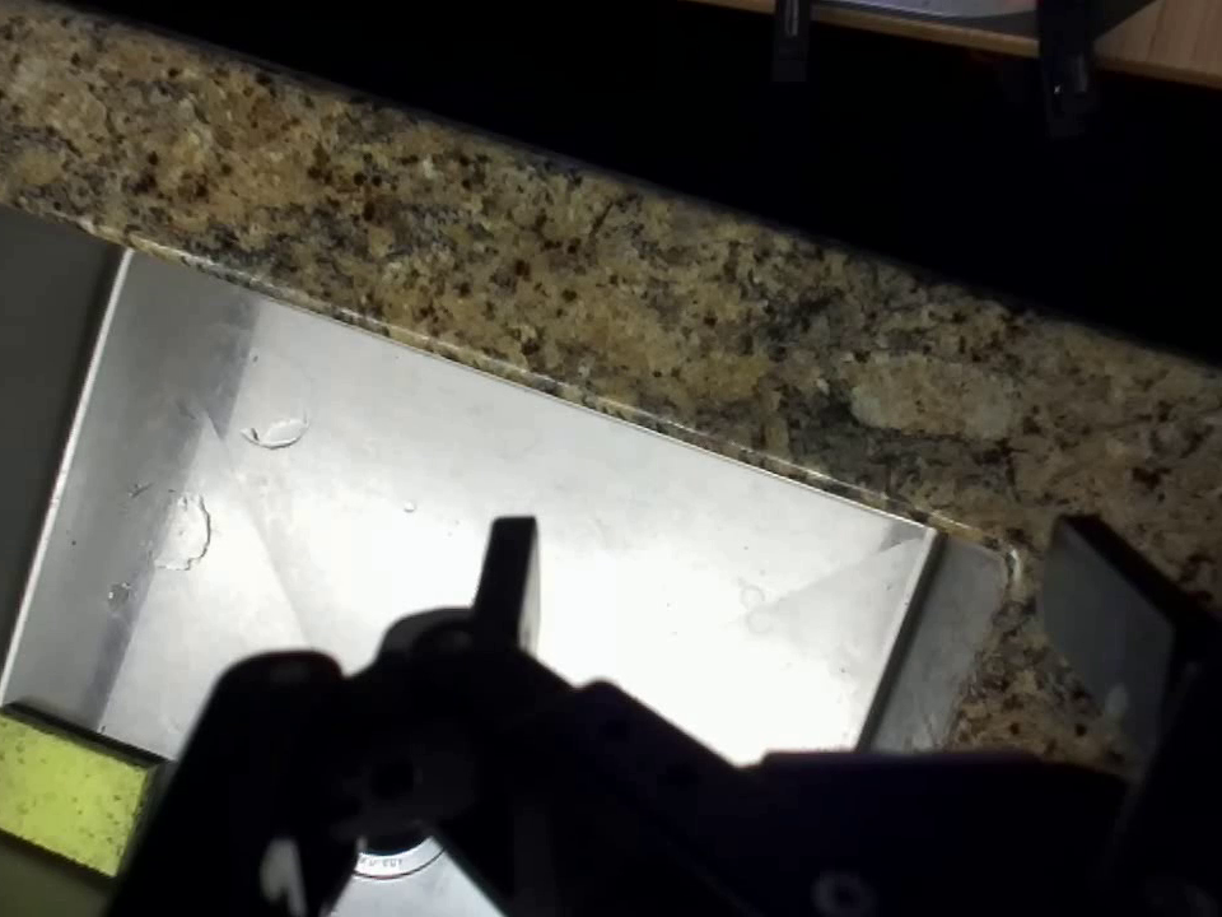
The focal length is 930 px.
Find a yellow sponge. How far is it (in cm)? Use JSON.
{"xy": [59, 785], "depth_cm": 59.3}
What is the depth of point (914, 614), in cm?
51.8
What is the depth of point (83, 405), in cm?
59.2
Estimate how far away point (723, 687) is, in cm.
54.1
